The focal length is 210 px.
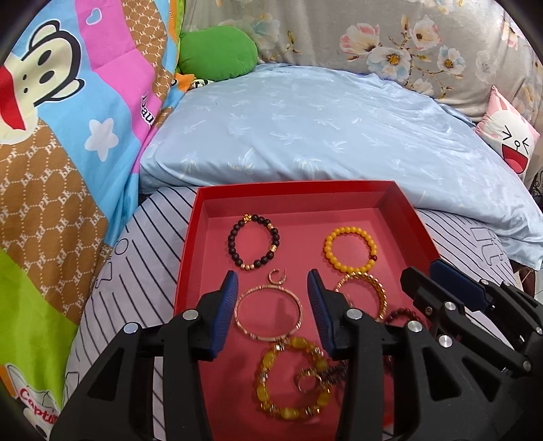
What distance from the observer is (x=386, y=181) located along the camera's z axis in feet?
0.752

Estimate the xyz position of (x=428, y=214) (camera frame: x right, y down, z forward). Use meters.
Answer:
(0.239, -0.010, 0.254)

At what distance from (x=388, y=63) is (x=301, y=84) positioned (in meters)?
0.531

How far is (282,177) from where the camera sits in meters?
0.266

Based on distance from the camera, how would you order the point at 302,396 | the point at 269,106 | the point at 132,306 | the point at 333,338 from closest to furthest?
the point at 333,338
the point at 302,396
the point at 132,306
the point at 269,106

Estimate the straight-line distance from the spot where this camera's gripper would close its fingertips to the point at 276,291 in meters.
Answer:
0.069

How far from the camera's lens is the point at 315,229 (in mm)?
239

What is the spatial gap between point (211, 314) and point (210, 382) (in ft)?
0.373

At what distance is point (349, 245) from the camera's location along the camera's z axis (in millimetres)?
224

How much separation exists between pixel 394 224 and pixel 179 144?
34.1 cm

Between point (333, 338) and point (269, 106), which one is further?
point (269, 106)

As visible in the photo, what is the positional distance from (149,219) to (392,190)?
324mm

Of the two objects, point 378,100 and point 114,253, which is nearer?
point 114,253

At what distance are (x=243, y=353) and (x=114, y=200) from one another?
258 mm

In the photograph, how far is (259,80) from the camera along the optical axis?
59.3 cm

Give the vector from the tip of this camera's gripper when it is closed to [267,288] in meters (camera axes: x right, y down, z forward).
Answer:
(-0.004, 0.030, 0.062)

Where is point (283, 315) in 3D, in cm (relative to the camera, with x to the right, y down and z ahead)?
(1.0, 8.6, 17.5)

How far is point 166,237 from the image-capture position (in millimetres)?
233

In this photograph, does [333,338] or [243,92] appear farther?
[243,92]

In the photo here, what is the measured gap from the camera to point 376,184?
23.1 cm

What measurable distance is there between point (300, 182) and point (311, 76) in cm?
68.9

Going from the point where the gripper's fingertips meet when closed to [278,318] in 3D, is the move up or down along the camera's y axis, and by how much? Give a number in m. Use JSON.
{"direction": "down", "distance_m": 0.054}

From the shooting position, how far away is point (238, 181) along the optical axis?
0.909ft

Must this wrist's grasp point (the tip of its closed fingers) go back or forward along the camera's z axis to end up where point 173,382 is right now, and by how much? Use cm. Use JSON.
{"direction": "back", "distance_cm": 8.9}

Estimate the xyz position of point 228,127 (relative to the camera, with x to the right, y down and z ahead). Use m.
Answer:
(-0.075, -0.162, 0.334)

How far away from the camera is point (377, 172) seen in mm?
265

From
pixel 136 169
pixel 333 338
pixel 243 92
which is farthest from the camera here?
pixel 243 92
